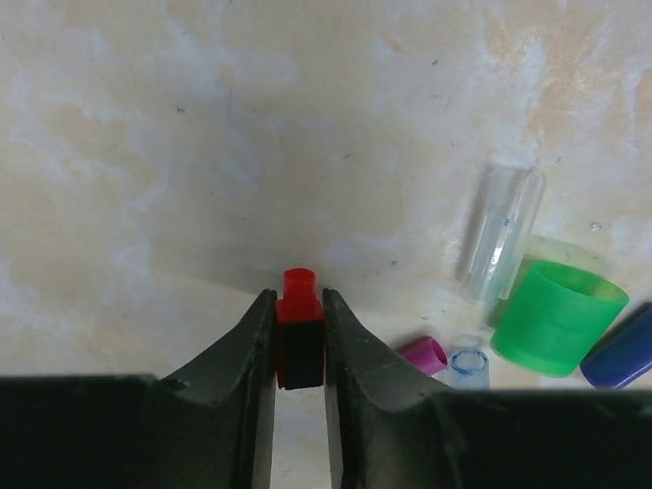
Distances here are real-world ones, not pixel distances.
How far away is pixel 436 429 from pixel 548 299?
0.103 metres

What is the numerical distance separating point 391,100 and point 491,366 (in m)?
0.097

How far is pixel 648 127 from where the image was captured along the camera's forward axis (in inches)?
4.48

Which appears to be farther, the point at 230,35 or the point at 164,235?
the point at 164,235

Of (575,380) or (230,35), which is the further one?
(575,380)

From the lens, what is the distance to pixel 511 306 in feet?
0.442

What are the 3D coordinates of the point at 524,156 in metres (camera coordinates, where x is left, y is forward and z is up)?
(-0.053, 0.121, 0.024)

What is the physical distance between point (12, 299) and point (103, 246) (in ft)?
0.188

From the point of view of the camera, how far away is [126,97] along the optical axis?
0.420ft

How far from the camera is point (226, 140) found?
13.0cm

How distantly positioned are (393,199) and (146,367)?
0.125 metres

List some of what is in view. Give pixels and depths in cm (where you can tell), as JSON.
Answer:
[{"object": "red pen cap", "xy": [300, 284], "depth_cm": 13.8}, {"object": "clear tube", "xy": [503, 232]}, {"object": "magenta cap", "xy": [424, 354], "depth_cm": 14.9}, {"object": "green cap", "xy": [558, 316], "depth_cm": 12.7}, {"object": "clear blue cap", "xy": [468, 367]}]

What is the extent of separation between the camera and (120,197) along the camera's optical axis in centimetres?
14.4

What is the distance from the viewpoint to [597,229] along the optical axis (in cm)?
12.8

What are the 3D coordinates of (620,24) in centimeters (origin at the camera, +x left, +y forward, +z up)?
(-6.8, 10.5, 5.1)

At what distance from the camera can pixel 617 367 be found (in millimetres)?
138

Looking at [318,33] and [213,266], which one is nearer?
[318,33]

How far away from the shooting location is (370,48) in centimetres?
11.4
